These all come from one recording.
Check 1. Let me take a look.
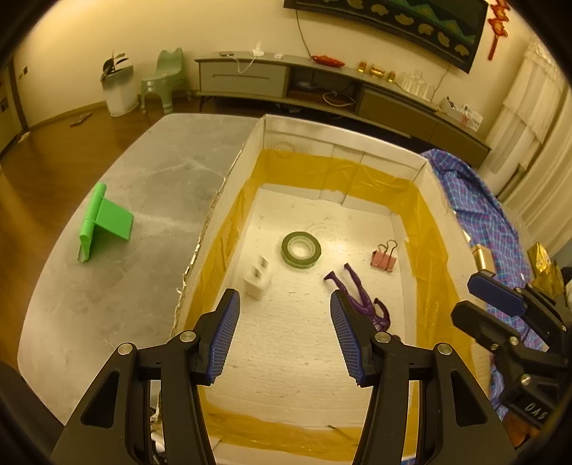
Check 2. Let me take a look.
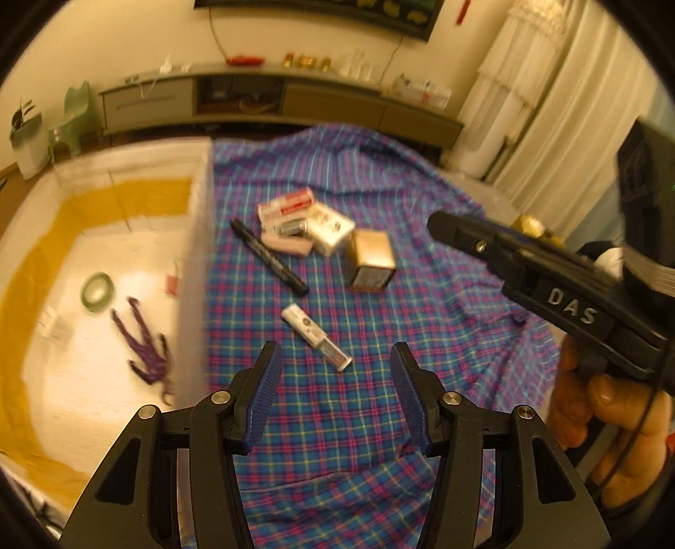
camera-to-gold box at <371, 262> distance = 264 millimetres
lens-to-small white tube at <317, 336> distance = 242 millimetres
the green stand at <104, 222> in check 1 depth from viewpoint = 217 millimetres
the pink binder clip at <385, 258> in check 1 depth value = 265 millimetres
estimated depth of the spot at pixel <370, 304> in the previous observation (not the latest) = 231 millimetres
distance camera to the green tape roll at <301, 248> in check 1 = 267 millimetres
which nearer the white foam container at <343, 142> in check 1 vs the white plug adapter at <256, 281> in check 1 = The white plug adapter
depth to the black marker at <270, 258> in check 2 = 279 millimetres
